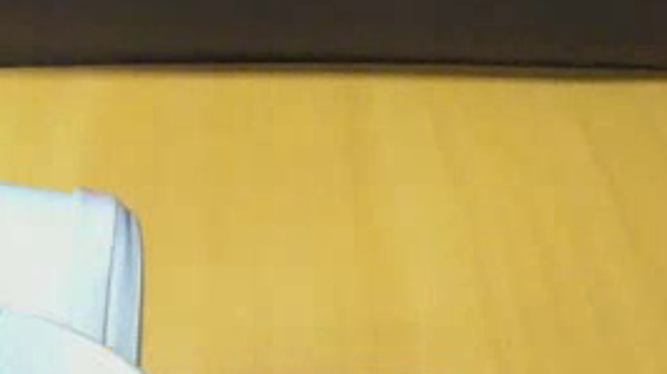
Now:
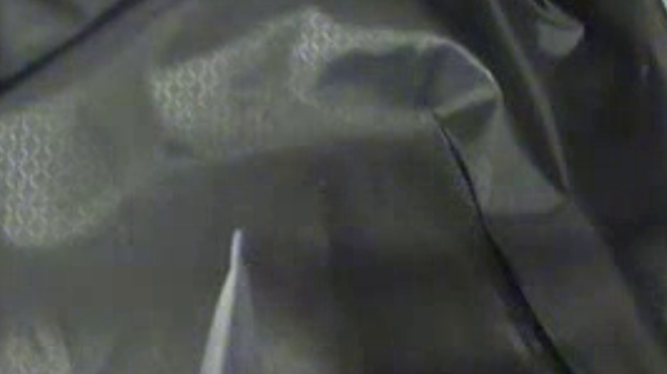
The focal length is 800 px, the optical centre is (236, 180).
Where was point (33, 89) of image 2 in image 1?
out of view
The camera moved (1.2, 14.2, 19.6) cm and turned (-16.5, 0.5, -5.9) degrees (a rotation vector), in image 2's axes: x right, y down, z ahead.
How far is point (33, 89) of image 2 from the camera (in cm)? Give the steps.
Same point in image 1: out of view, so can't triangulate
Depth by eye ≈ 22.0 cm
